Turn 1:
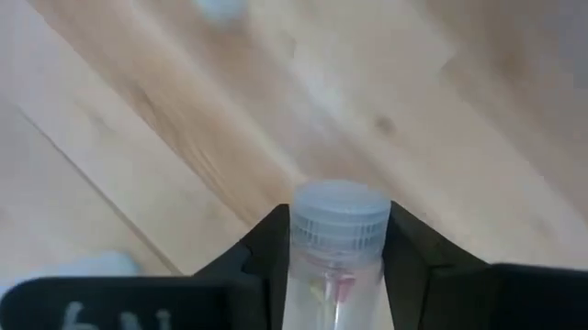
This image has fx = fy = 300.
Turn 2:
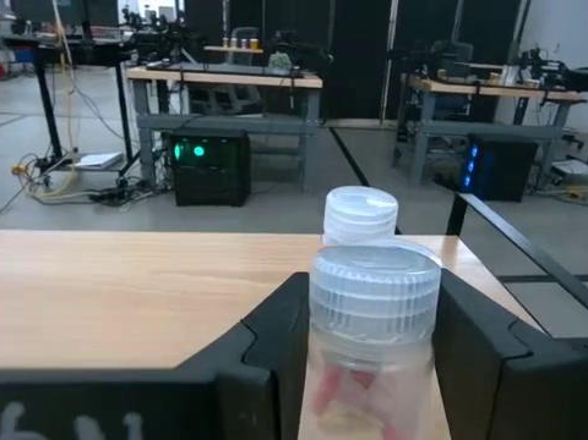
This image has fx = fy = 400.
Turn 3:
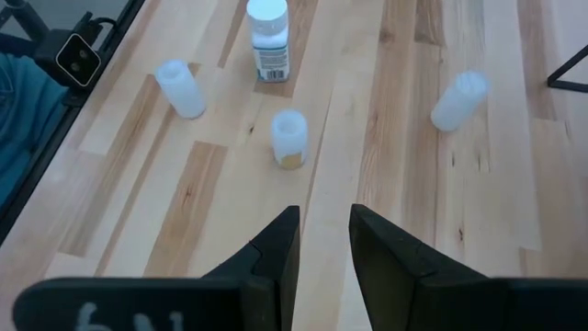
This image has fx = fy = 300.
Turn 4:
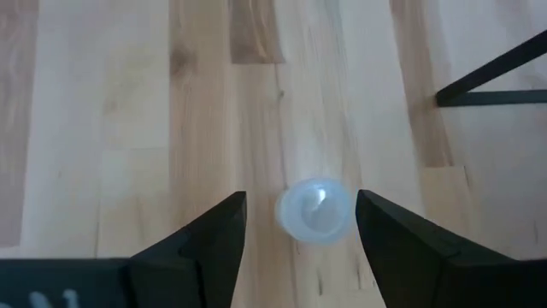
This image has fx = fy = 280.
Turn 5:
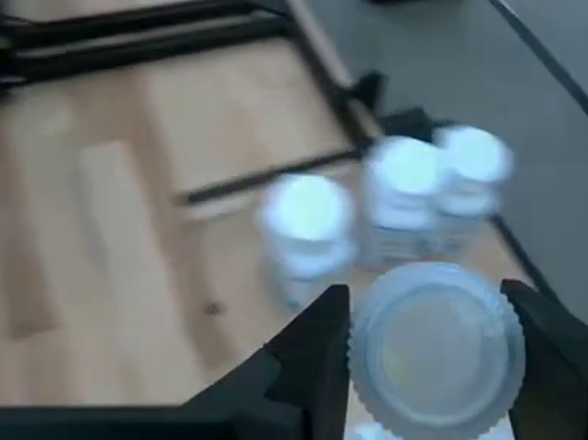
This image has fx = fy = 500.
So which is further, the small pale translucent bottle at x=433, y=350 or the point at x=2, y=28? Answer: The point at x=2, y=28 is farther.
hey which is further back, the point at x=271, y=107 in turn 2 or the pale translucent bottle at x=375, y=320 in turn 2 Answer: The point at x=271, y=107 in turn 2 is the more distant one.
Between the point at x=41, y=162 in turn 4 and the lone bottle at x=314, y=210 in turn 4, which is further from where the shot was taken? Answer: The point at x=41, y=162 in turn 4 is farther.
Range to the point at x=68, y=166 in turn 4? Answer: Approximately 178 millimeters.
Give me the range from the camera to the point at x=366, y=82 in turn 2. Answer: About 4496 millimeters from the camera.
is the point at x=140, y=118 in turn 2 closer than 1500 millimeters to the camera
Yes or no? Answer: no
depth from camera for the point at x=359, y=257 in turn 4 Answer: That's 188 millimeters.
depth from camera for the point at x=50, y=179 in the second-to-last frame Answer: I'd estimate 175 millimeters.
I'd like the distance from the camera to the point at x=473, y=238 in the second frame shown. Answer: I'd estimate 2286 millimeters.
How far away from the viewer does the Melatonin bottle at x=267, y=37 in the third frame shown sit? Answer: Estimated at 294 millimeters.
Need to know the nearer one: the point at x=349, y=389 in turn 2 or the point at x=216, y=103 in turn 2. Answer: That's the point at x=349, y=389 in turn 2.
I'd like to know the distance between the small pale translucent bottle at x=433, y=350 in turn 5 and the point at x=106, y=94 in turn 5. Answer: Around 591 millimeters.
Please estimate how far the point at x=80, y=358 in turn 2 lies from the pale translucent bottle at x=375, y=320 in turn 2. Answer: That's roughly 145 millimeters.
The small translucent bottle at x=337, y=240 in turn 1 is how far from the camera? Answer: 94 millimeters, roughly.
